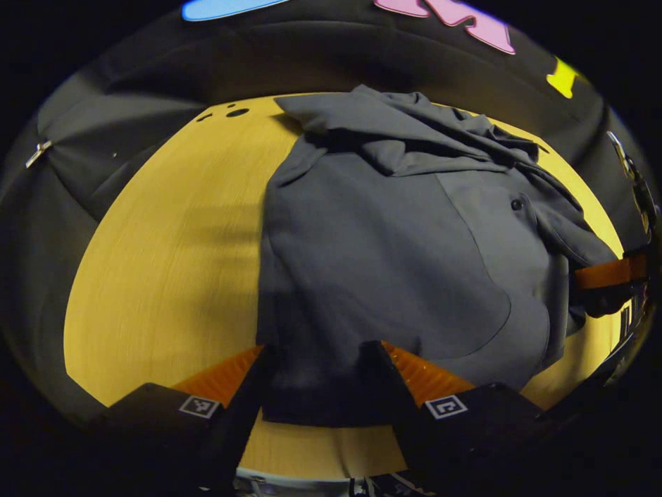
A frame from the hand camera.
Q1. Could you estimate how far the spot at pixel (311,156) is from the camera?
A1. 26.1 cm

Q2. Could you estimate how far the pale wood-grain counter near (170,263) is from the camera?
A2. 18.1 cm

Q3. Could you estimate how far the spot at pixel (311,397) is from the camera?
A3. 11.9 cm

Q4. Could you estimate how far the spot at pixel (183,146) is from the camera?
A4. 32.0 cm

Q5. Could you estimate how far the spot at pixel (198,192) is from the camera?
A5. 23.6 cm

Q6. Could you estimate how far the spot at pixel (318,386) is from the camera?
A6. 12.4 cm

